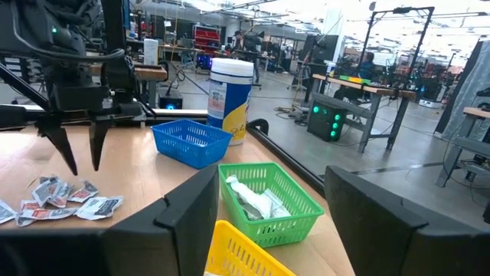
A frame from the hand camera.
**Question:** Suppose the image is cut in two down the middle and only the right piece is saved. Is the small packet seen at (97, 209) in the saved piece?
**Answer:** no

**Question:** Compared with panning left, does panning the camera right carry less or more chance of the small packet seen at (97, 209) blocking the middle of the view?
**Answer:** less

